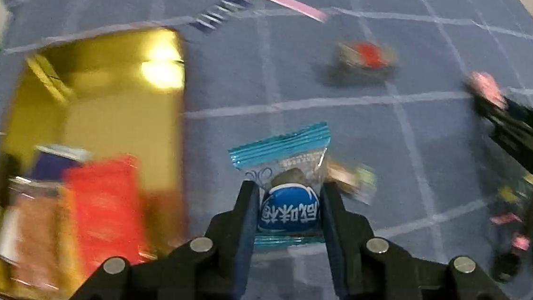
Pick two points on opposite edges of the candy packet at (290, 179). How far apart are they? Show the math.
Physical size ≈ 4.7 cm
Edges: (277, 135), (308, 241)
Size in pixels = sqrt((308 - 277)^2 + (241 - 135)^2) = 110 px
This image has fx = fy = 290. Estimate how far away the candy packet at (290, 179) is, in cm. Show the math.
Distance from the camera = focal length * physical size / size in pixels = 290 * 4.7 / 110 = 12.4 cm
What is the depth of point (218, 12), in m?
0.32
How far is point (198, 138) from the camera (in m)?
0.24
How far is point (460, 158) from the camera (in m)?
0.26
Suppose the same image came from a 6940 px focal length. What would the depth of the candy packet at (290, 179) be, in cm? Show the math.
Distance from the camera = focal length * physical size / size in pixels = 6940 * 4.7 / 110 = 296.5 cm
